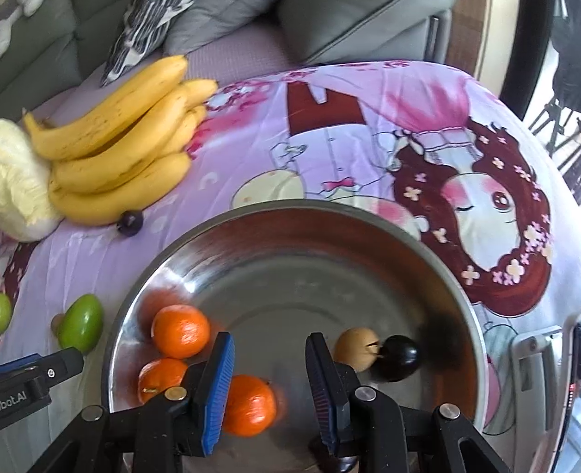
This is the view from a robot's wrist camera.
> Who's closer to the camera, the spot at pixel [437, 105] or the spot at pixel [211, 421]?
1. the spot at pixel [211, 421]
2. the spot at pixel [437, 105]
1
> Need the camera-distance difference: the spot at pixel [312, 96] minus the spot at pixel [128, 171].
1. 13.7 centimeters
2. 7.6 centimeters
2
> Okay, the spot at pixel [152, 293] versus the spot at pixel [128, 436]: which one's closer to the camera?
1. the spot at pixel [152, 293]
2. the spot at pixel [128, 436]
2
> what is distance between the spot at pixel [412, 250] and the spot at pixel [128, 171]
1. 35.4 centimeters
2. 52.9 centimeters
3. 23.7 centimeters
3
> dist the spot at pixel [437, 105] to the spot at pixel [128, 436]?
1. 55.1 centimeters
2. 23.1 centimeters
3. 85.1 centimeters
4. 35.7 centimeters
4
> What depth would a depth sensor at the camera report for the spot at pixel [412, 250]?
1. 9.1 centimeters
2. 15.6 centimeters
3. 26.4 centimeters
4. 5.4 centimeters
2
